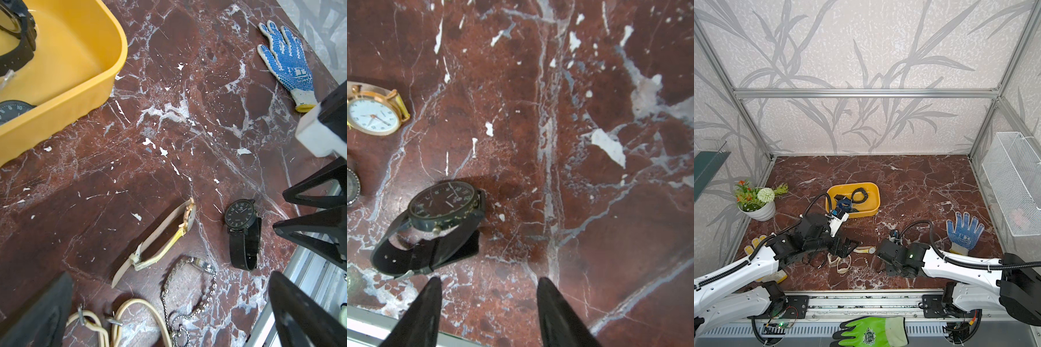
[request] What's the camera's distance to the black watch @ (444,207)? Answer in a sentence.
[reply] Relative to the camera, the black watch @ (444,207) sits at a depth of 103 mm.
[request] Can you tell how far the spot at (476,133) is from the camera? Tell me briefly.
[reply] The spot at (476,133) sits 126 mm from the camera.
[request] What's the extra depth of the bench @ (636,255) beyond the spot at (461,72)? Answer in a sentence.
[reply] The difference in camera distance, the bench @ (636,255) minus the spot at (461,72), is 20 mm.
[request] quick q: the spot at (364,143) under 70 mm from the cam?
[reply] No
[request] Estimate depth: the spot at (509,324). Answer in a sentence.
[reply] The photo places the spot at (509,324) at a depth of 144 mm.
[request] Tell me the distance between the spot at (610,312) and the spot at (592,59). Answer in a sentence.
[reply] As the crow flies, the spot at (610,312) to the spot at (592,59) is 153 mm.
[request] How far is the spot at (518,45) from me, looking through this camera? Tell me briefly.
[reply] The spot at (518,45) sits 120 mm from the camera.
